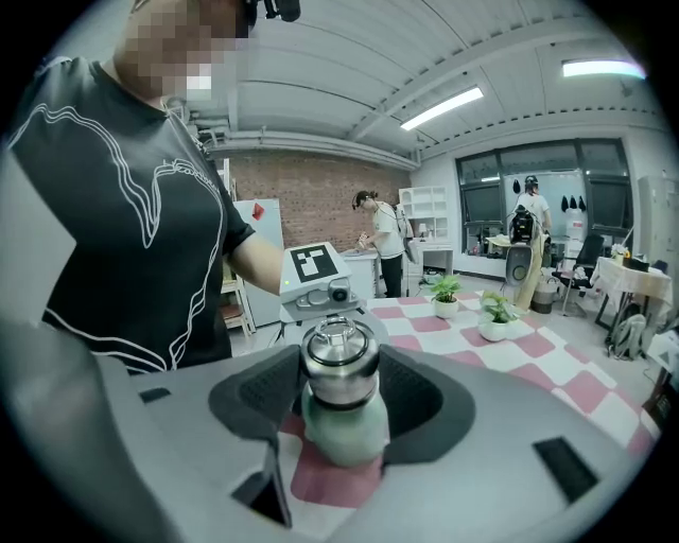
I'd like the distance from the camera to point (445,144). (Unit: feet)
8.1 ft
How far away from the viewer does point (415,223) sit, in feet?
10.7 ft
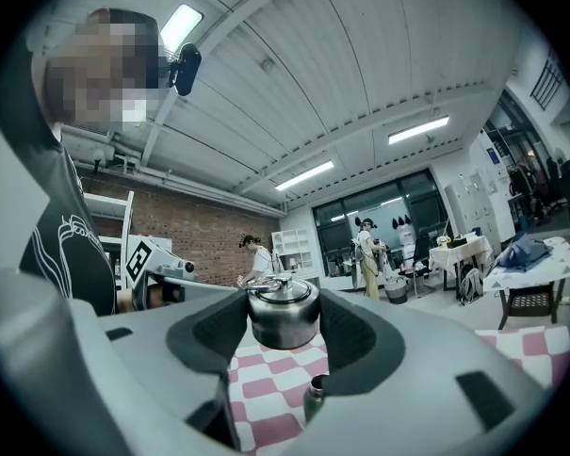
I'd like the distance from the camera to point (259,321). (Unit: feet)
0.3 ft
How far away from the viewer does point (188,132) sit, in feet?
4.9 ft
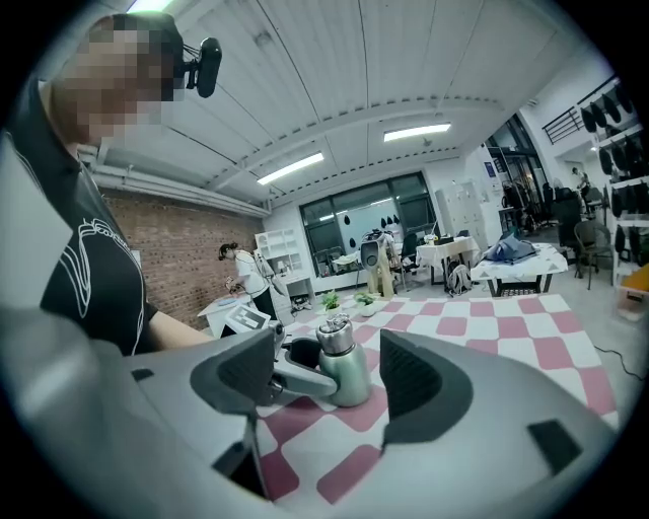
I'd like the distance from the camera to the bottle seen at (345,374). (Unit: feet)
0.6 ft
How far away from the viewer does point (296,226) sit, in feet?
13.4 ft
